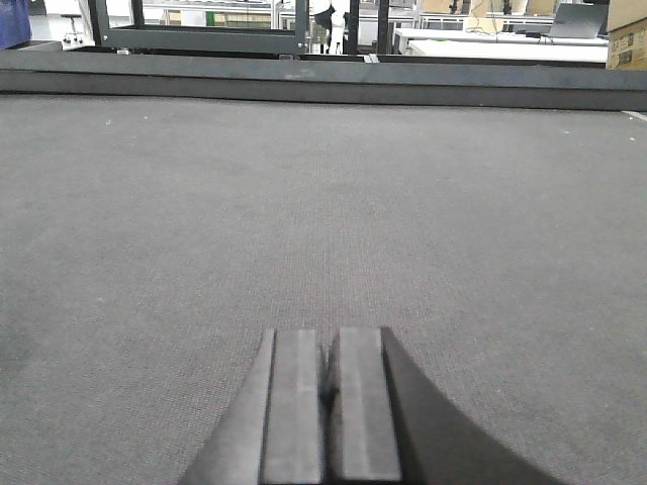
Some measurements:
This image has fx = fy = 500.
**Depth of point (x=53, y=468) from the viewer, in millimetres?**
251

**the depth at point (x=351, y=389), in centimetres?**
9.2

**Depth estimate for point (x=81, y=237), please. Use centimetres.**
45.9

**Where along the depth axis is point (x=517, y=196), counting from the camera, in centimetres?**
56.5

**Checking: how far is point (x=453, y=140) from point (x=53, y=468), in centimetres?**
65.7

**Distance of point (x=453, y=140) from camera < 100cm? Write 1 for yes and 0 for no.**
1

